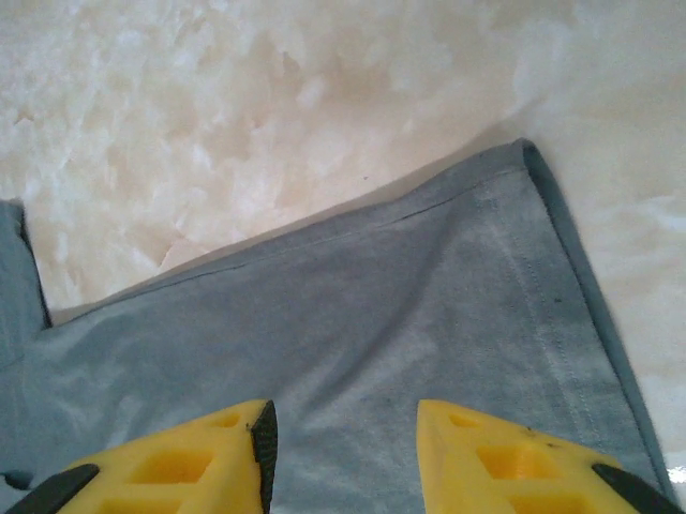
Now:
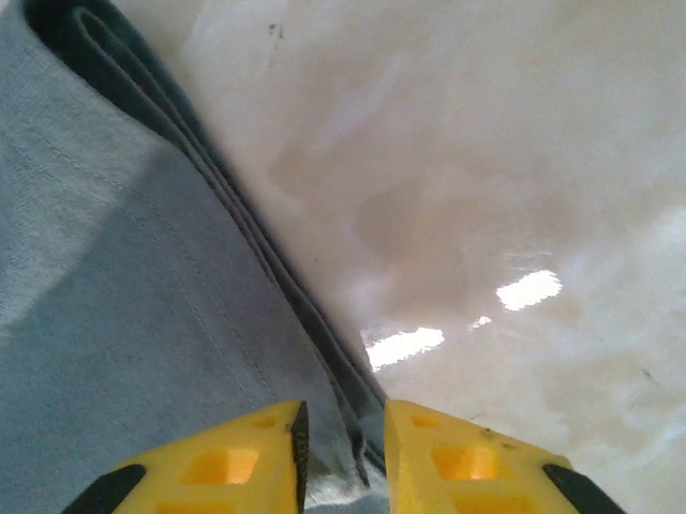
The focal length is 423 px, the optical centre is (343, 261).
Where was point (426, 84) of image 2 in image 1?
out of view
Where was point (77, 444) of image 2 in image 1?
out of view
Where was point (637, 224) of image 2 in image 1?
out of view
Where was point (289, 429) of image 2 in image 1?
on the gripper
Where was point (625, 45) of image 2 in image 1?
out of view
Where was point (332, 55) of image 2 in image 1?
out of view
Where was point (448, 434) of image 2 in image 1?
on the gripper
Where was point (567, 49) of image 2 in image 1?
out of view
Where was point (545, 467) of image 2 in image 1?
on the gripper
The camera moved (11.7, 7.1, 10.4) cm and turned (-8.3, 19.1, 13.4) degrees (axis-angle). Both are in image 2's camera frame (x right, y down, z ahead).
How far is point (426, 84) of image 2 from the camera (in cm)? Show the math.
Same point in image 1: out of view, so can't triangulate
Estimated depth ≈ 9.6 cm
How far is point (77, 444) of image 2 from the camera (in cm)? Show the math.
Same point in image 1: out of view, so can't triangulate
Estimated depth ≈ 13.6 cm
